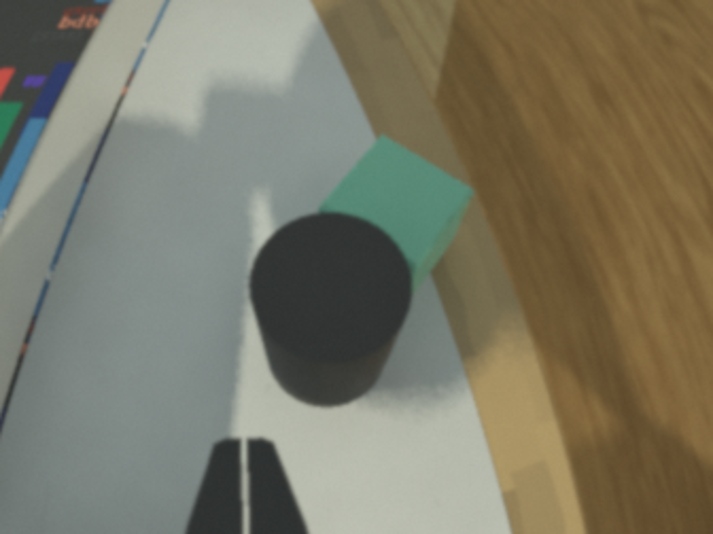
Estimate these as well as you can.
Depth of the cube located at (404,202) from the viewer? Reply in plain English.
14.1 cm, roughly.
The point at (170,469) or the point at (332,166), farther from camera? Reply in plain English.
The point at (332,166) is the farther one.
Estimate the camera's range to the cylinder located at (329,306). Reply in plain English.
Its depth is about 11.2 cm.
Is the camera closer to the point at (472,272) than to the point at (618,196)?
Yes
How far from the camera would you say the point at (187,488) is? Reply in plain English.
Looks like 13.5 cm.
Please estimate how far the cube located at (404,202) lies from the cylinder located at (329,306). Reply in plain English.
Roughly 4.1 cm.
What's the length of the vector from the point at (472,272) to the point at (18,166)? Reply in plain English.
Roughly 13.2 cm.
